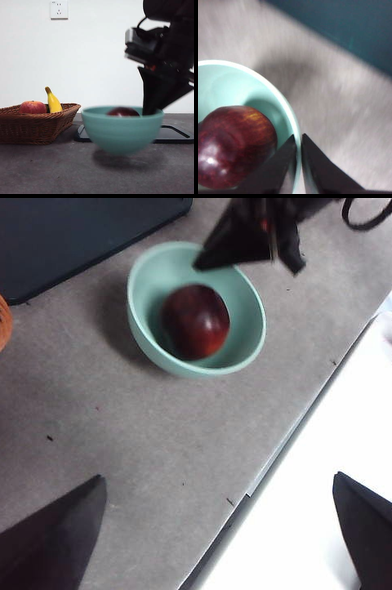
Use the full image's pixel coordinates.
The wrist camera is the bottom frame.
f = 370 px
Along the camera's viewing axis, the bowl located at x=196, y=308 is 31.8 centimeters out.
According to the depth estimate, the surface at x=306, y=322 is 44.7 centimeters from the camera.
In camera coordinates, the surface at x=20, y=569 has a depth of 8.1 centimeters.
